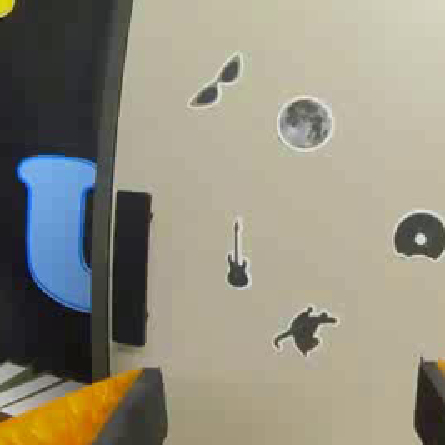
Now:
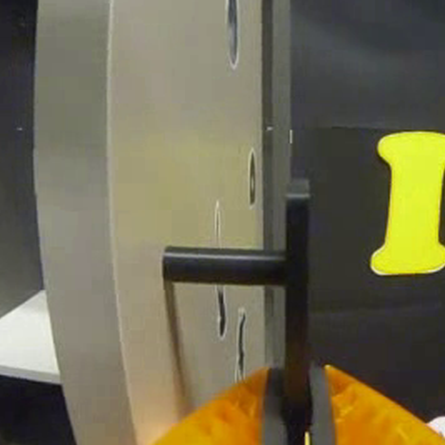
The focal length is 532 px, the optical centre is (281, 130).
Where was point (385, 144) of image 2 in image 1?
out of view
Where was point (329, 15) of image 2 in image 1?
out of view
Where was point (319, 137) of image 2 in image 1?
out of view
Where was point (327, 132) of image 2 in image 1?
out of view
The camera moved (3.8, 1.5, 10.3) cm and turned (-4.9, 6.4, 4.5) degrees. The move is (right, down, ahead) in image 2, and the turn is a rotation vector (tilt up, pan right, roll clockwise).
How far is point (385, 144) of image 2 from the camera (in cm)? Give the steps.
Match in image 1: out of view, so can't triangulate
Depth: about 79.9 cm
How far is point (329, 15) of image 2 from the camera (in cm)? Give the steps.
Match in image 1: out of view, so can't triangulate
Depth: about 78.3 cm
